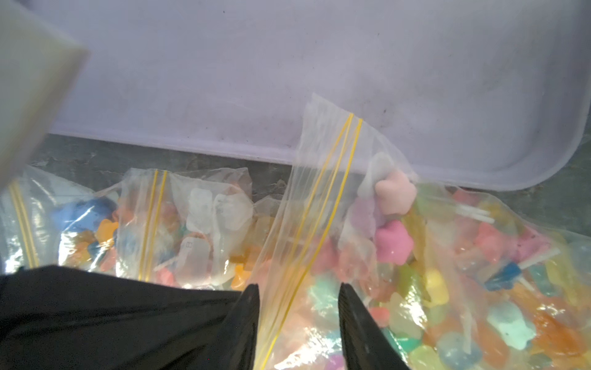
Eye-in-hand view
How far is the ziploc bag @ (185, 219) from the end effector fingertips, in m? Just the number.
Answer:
0.086
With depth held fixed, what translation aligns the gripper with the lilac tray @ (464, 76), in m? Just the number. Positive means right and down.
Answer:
[0.101, -0.085]
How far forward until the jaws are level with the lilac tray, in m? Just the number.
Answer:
0.076
